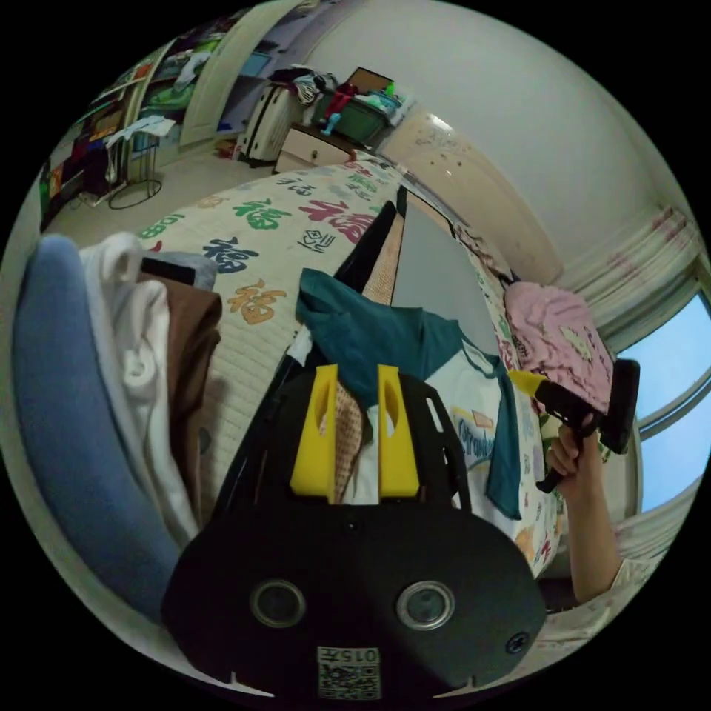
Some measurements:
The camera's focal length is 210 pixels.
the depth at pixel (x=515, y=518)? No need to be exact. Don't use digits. Four hundred thirty-five millimetres.
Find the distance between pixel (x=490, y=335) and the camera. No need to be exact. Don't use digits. Eight hundred twenty-six millimetres.
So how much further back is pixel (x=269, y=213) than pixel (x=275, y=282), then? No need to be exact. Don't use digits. Eighty-seven millimetres.
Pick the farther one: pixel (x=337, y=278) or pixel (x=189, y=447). Pixel (x=337, y=278).
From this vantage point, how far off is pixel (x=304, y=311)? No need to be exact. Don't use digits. Three hundred forty-six millimetres.
